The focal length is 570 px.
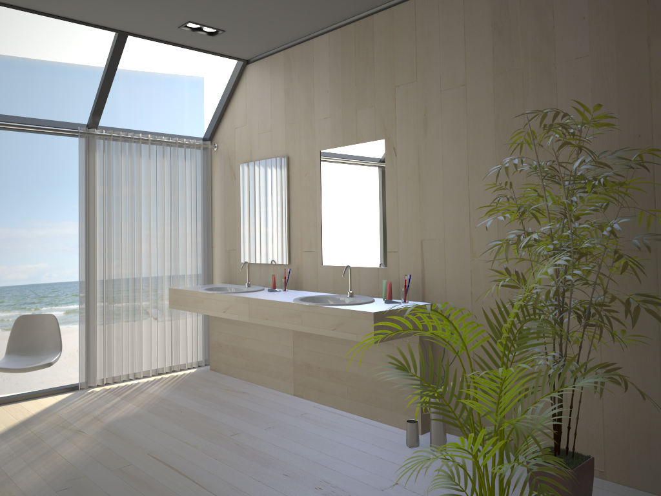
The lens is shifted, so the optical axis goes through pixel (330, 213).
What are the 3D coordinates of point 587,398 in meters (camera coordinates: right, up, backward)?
(1.27, -0.92, -2.84)

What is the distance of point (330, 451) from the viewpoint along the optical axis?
320 centimetres

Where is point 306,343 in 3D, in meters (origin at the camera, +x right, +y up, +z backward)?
(-0.17, -0.96, -4.20)

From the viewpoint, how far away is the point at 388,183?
3.81 m

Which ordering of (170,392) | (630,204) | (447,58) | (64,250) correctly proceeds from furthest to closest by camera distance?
(64,250) → (170,392) → (447,58) → (630,204)

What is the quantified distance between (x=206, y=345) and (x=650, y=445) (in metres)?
3.73

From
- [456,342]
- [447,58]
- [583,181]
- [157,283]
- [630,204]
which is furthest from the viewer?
[157,283]

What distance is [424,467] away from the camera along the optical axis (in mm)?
2956

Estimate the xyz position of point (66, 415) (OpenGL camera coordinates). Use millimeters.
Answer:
(-1816, -1387, -3926)

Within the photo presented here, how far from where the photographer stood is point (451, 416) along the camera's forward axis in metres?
1.91

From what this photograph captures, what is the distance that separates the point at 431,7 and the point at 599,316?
217 centimetres

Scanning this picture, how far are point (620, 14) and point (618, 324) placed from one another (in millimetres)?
1488

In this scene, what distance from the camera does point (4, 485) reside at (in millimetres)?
2818

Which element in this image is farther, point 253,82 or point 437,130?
point 253,82

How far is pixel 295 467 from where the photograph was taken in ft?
9.79

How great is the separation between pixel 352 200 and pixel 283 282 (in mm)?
904

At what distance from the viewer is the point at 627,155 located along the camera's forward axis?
2716 millimetres

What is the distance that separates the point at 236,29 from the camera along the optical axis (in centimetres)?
427

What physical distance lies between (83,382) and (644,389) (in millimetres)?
3914

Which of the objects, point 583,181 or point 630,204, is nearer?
point 583,181

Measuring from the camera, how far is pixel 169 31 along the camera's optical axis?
14.1 ft

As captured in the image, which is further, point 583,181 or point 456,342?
point 583,181

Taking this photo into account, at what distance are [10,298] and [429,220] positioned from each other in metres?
12.7
